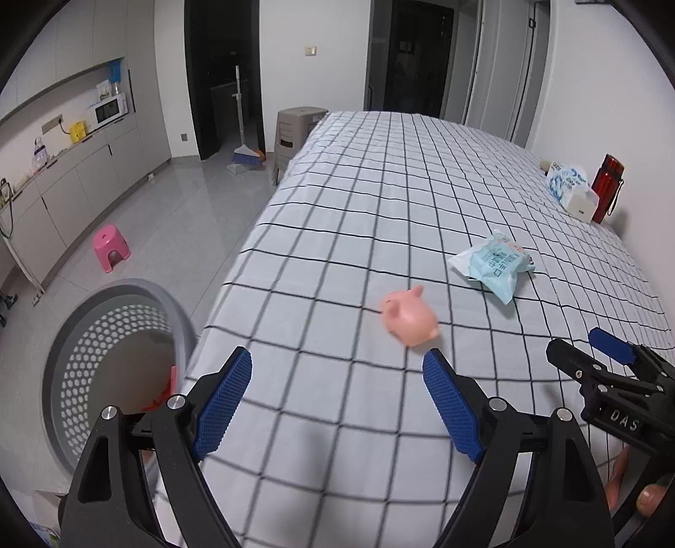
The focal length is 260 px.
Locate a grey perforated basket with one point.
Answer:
[85,337]

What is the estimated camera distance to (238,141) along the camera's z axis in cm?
270.1

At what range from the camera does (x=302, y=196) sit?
1.062 ft

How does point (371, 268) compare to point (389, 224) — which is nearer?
point (371, 268)

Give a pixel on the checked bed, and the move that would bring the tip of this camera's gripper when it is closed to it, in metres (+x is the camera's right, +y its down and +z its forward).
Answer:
[380,202], offset (0.055, -0.138, 0.193)

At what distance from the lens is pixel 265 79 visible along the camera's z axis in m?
1.645

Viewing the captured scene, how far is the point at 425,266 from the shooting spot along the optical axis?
246 mm

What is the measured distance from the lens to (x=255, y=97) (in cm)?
178.3

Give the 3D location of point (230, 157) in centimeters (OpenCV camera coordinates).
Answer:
(-114.0, -131.0, 232.8)

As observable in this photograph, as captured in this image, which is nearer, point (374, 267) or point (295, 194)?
point (374, 267)

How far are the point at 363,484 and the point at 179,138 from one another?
10.538 ft

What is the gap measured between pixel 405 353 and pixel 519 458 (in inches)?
5.06

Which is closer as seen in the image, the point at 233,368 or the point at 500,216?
the point at 233,368

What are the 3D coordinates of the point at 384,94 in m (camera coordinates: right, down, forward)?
(0.584, -2.391, 2.617)

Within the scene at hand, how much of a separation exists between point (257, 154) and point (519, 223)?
215.5cm

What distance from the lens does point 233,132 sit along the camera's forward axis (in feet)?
9.000

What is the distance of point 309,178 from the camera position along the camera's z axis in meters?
0.361

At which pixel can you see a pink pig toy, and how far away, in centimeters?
(408,321), 17.4 centimeters

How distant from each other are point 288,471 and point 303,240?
212 millimetres

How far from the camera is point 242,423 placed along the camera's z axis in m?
0.143
